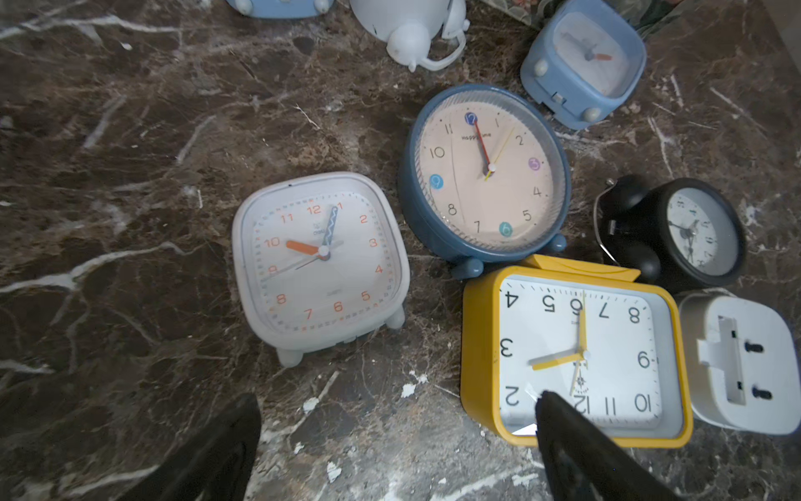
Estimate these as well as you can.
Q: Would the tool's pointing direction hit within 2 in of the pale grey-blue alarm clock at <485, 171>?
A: No
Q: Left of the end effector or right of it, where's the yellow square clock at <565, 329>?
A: right
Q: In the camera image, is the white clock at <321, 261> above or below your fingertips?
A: Above
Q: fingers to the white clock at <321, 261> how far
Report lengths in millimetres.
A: 92
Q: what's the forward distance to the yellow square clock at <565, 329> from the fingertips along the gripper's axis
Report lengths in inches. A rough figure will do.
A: 3
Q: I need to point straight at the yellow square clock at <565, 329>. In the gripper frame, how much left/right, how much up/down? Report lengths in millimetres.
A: 115 right and 43 down
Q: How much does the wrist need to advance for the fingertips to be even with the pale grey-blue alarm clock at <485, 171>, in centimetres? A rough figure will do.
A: 14
